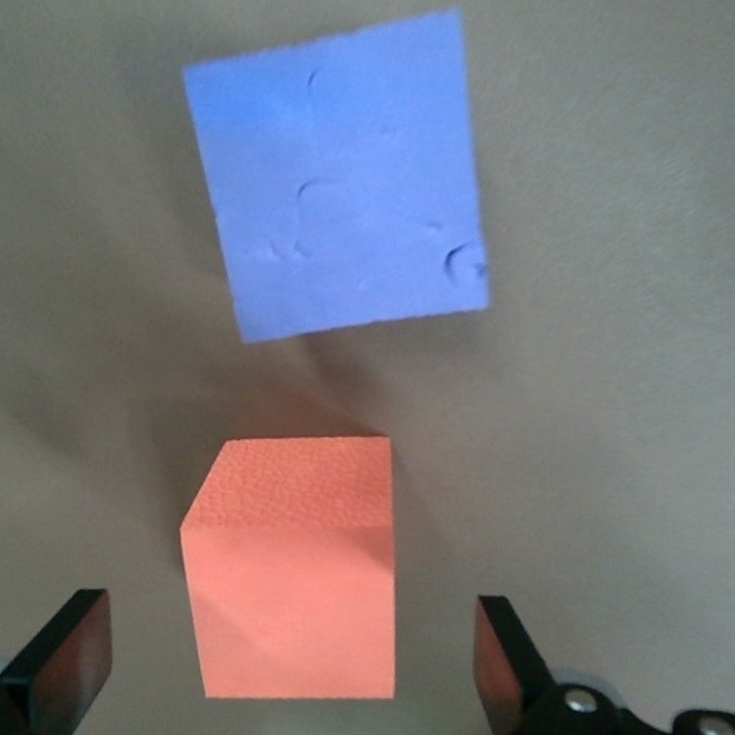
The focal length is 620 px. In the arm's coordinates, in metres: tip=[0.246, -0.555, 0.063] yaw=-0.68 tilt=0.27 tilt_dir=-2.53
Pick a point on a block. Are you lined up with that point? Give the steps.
Block: pixel (287, 527)
Going straight down, the gripper lands at: (295, 621)
Offset right in the image ≈ -0.001 m
Offset up in the image ≈ 0.027 m
Image right, in the arm's axes = (cos(yaw), sin(yaw)) = (cos(-0.68), sin(-0.68)) = (0.778, -0.629)
Image up, in the arm's axes = (-sin(yaw), cos(yaw)) = (0.629, 0.778)
Move = offset right * image right + offset up * image up = -0.001 * (0.778, -0.629) + 0.027 * (0.629, 0.778) = (0.016, 0.022) m
Target = tip + move = (0.246, -0.555) + (0.016, 0.022) = (0.262, -0.533) m
Distance to move = sqrt(0.016^2 + 0.022^2) = 0.027 m
Lined up (within 0.02 m)? 0.027 >= 0.02, so no
